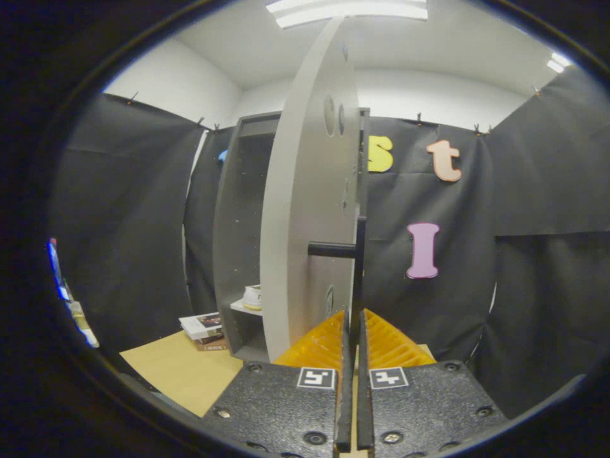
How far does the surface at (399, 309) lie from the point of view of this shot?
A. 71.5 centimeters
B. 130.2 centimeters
A
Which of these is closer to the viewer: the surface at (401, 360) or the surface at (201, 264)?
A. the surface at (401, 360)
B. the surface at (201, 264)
A
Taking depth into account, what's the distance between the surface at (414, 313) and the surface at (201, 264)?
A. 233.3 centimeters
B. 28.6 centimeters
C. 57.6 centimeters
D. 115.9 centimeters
D
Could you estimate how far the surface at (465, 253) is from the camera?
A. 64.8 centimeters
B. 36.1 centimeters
A
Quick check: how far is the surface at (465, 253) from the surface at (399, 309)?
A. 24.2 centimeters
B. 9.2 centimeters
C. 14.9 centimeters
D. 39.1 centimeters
D
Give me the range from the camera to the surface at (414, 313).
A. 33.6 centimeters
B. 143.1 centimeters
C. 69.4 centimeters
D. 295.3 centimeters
C
